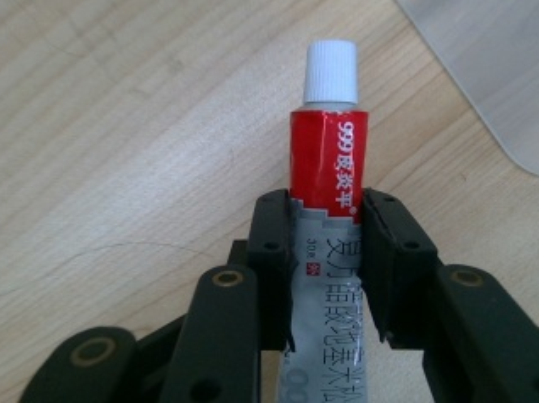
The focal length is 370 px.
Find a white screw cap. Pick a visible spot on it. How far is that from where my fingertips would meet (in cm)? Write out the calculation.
Where the fingertips would meet: at (319, 206), depth: about 11.2 cm
White screw cap: at (333, 78), depth: about 9.1 cm
Ahead = object depth - fingertip depth = 9.1 - 11.2 = -2.1 cm
Right of the fingertips: about 0.2 cm
Down from the fingertips: about -3.2 cm
Straight-line distance = sqrt(ahead^2 + right^2 + down^2) = sqrt((-2.1)^2 + 0.2^2 + (-3.2)^2) = 3.8 cm
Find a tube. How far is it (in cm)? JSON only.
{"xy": [322, 373], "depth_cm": 9.4}
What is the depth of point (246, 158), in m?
0.137
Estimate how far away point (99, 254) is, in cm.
13.4
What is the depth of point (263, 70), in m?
0.137
